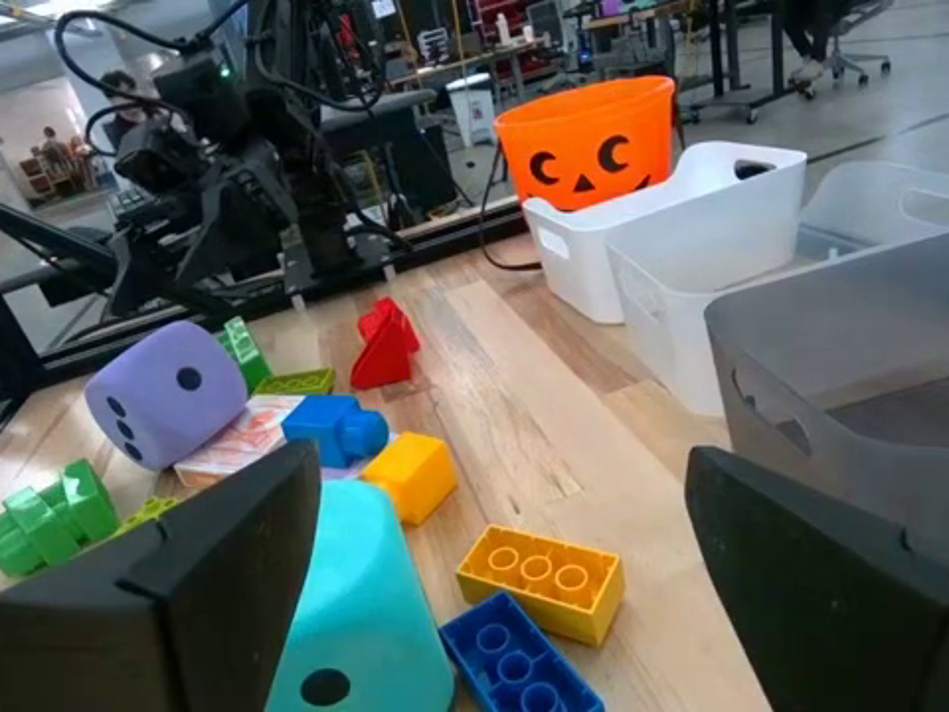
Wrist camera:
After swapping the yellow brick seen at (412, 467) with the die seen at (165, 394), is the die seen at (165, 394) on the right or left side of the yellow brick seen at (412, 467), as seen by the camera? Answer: right
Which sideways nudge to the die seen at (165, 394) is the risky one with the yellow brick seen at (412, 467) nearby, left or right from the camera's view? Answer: right
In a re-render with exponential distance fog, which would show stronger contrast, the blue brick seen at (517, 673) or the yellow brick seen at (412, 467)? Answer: the blue brick
